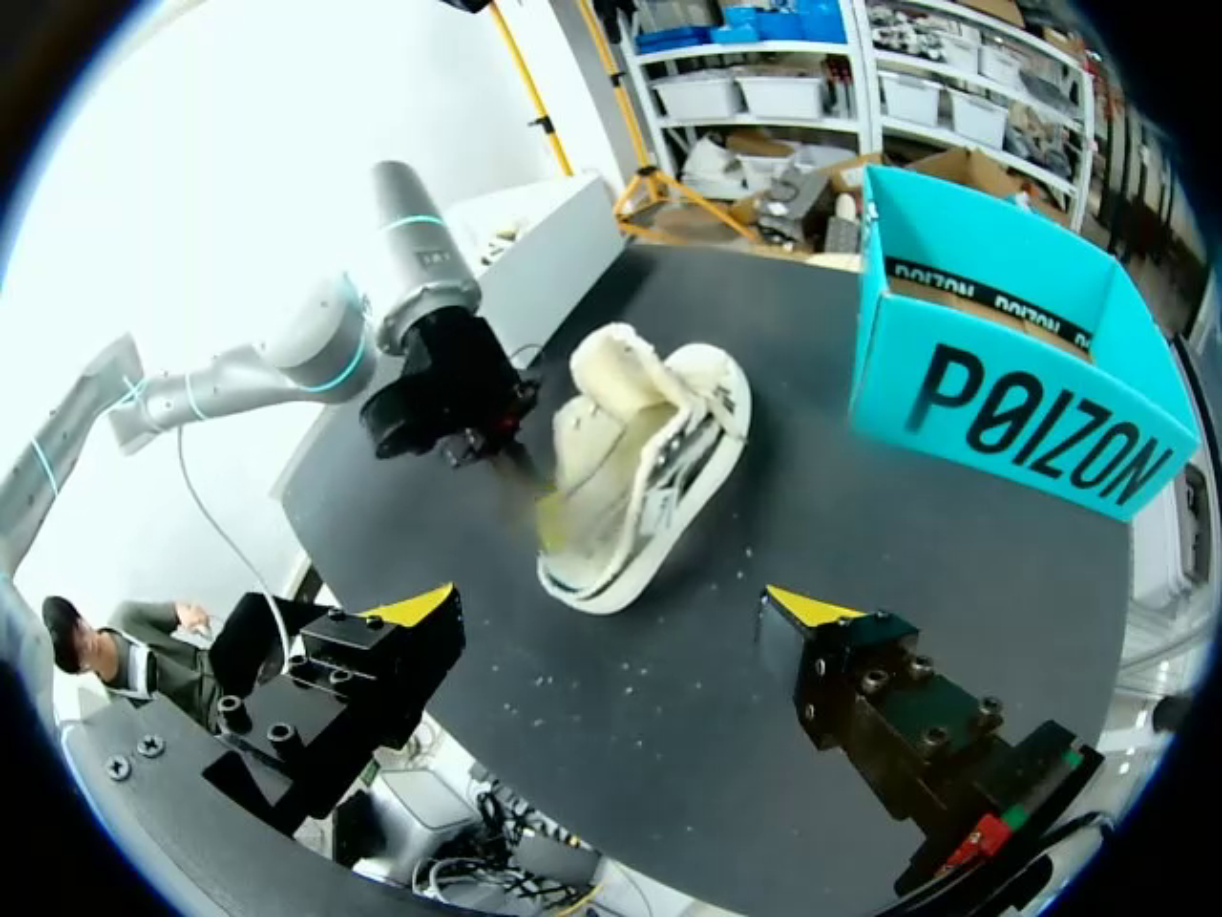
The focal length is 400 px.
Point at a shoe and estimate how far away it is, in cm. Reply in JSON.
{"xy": [684, 434], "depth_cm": 28.5}
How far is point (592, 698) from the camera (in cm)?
26.9
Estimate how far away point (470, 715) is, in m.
0.284
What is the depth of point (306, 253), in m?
1.000
